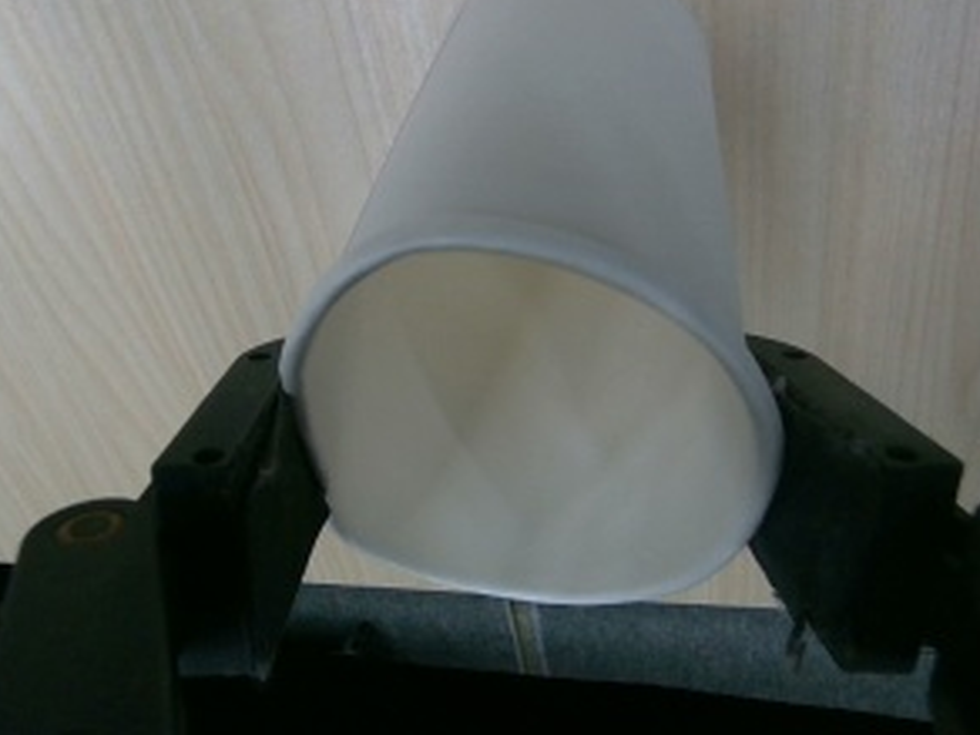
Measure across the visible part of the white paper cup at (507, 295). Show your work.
Actual span ≈ 4.8 cm
Endpoints: (291, 338), (733, 251)
Span in pixels = √((733 - 291)² + (338 - 251)²) = 450 px
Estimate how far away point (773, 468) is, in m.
0.081
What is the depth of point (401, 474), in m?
0.099
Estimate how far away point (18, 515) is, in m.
0.344
